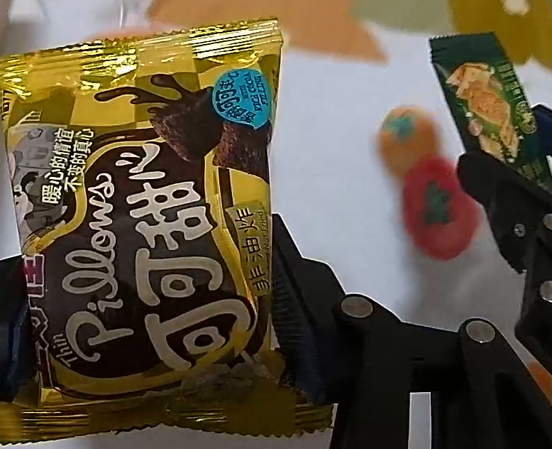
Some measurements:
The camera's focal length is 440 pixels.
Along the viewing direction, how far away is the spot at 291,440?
191 mm

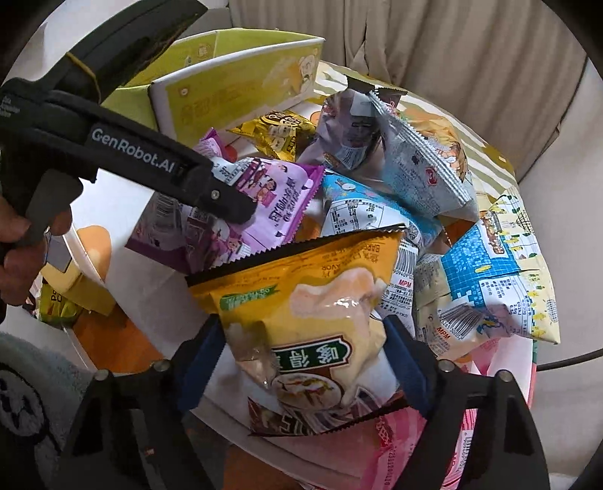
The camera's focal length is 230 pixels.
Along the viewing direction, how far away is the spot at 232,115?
210 mm

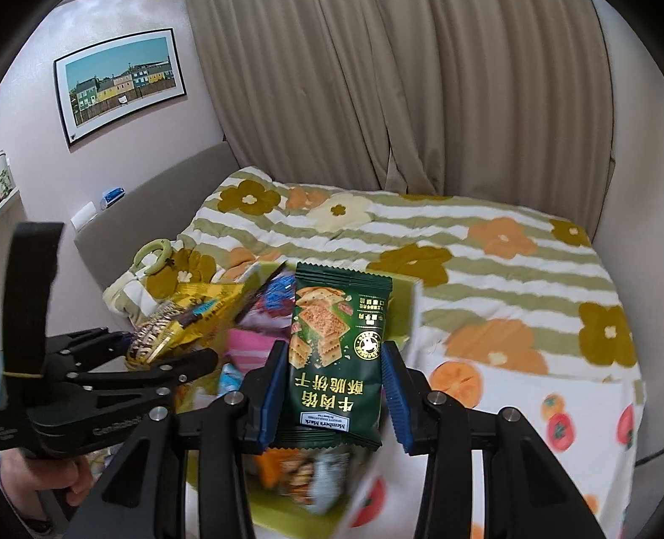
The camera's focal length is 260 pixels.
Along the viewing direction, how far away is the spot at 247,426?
61 mm

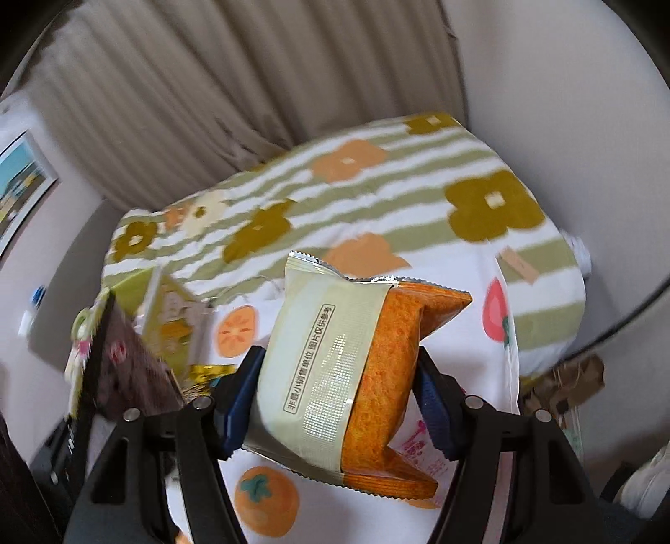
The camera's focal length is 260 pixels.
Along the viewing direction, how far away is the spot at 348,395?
82 mm

